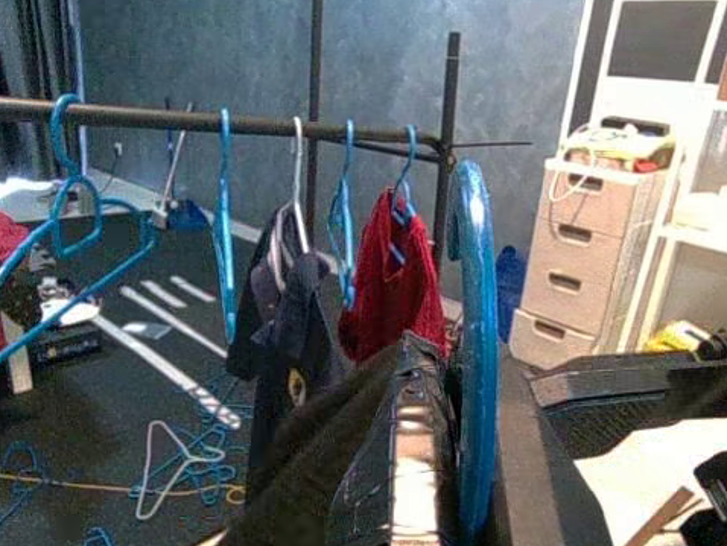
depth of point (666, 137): 152.8 centimeters.
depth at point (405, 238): 82.6 centimeters.
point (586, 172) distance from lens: 149.5 centimeters.
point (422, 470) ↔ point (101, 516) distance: 125.6 centimeters.
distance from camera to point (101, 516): 113.9 centimeters.
